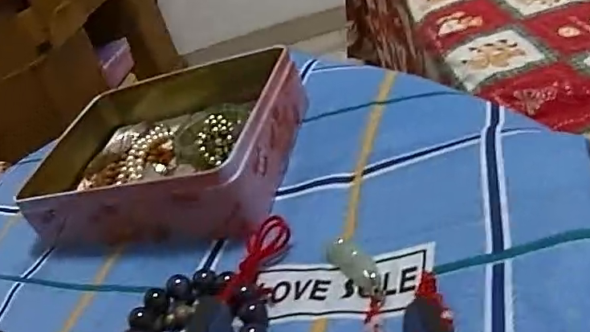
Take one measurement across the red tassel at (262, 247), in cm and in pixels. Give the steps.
Real size: about 4.7 cm
Endpoints: (226, 286), (287, 222)
Size in the image = sqrt((287 - 226)^2 + (286 - 222)^2) = 88 px
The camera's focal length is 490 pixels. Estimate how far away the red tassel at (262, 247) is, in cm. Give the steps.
Depth = focal length * real size / size in the image = 490 * 4.7 / 88 = 26.2 cm
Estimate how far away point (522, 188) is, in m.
0.207
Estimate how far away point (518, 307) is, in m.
0.171
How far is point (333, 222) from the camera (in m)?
0.262
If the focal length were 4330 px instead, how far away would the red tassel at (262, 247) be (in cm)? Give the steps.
Depth = focal length * real size / size in the image = 4330 * 4.7 / 88 = 231.3 cm
